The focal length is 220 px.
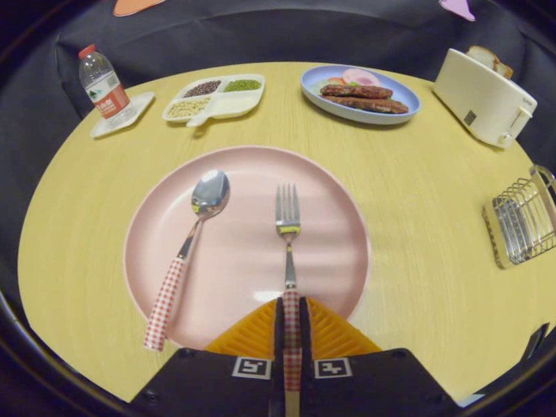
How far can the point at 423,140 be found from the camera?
26.3cm

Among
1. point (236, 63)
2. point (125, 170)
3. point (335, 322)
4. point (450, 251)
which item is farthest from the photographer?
point (236, 63)

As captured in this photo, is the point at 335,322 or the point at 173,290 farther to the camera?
the point at 173,290

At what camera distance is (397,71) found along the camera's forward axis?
475 mm

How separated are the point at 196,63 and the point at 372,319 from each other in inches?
30.08

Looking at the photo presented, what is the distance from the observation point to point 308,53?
46.1cm

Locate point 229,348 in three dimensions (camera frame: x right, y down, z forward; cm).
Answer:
(-2.4, 7.4, 7.9)

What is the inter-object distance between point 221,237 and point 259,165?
90 mm

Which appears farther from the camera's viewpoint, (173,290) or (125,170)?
(125,170)

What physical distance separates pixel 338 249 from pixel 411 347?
134mm

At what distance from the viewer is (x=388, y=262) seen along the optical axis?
0.176m

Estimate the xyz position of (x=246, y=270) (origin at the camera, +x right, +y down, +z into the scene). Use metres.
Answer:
(-0.027, 0.059, 0.174)

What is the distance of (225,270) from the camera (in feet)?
0.572

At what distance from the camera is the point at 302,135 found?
26.7 centimetres

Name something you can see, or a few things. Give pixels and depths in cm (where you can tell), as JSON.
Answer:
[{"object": "pink plate", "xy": [330, 182], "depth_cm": 18.8}, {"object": "wire cutlery holder", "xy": [529, 216]}, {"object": "round pale wooden table", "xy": [431, 182], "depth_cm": 22.2}, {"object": "spoon", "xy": [212, 192], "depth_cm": 20.6}, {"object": "fork", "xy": [288, 230], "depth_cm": 18.7}, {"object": "water bottle", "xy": [103, 88]}]

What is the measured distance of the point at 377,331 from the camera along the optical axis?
0.467ft

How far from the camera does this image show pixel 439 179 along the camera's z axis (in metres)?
0.224

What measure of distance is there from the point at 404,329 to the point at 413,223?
0.125m
